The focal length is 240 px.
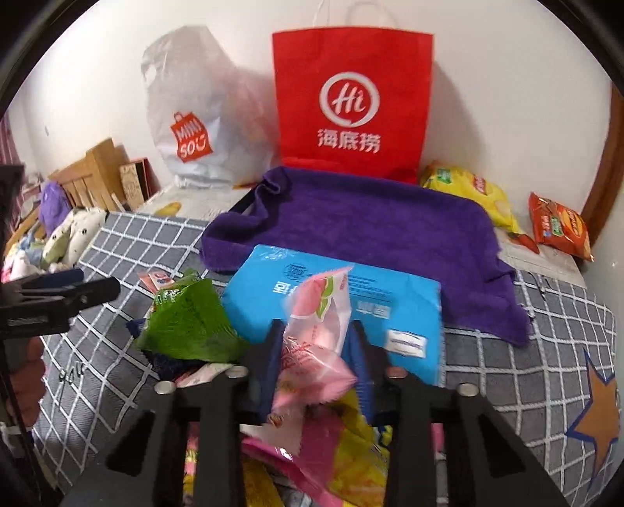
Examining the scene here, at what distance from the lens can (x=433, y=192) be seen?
1.060 ft

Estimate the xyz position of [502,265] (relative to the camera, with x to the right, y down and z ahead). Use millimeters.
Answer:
(199, 0, 201)

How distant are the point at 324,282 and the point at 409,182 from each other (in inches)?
11.47

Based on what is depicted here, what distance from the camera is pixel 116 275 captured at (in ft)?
0.823

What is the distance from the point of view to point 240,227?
0.277 metres

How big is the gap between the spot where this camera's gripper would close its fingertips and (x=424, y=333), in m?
0.067

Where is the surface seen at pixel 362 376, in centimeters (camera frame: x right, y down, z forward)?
(1.5, 3.7, 7.4)

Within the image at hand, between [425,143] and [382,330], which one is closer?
[382,330]

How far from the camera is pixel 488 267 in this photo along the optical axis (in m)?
0.211

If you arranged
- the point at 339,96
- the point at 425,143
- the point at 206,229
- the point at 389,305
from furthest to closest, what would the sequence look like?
1. the point at 425,143
2. the point at 339,96
3. the point at 206,229
4. the point at 389,305

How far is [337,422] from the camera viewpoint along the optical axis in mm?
102

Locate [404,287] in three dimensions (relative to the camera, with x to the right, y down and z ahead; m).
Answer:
(0.062, 0.016, 0.162)

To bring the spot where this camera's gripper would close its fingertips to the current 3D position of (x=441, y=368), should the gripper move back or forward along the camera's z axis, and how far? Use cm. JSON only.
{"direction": "forward", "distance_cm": 4.2}

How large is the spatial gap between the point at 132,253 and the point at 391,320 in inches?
13.99

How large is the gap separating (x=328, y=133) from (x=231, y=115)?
0.160 m

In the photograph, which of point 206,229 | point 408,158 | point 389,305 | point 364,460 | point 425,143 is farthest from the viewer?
point 425,143

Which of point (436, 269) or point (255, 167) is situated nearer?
point (436, 269)

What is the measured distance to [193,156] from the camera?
14.30 inches

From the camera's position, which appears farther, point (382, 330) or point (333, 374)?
point (382, 330)

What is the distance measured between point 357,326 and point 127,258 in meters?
0.344

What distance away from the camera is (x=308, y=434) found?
0.322 ft

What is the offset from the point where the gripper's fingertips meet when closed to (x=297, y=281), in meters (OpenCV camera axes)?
(-0.015, -0.025, 0.037)

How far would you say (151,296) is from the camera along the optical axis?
228 millimetres

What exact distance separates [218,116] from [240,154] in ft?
0.268

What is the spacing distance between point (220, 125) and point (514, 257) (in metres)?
0.498

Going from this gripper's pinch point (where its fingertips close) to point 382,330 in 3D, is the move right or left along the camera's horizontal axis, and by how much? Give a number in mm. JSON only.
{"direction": "right", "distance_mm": 39}

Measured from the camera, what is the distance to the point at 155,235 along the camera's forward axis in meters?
0.301
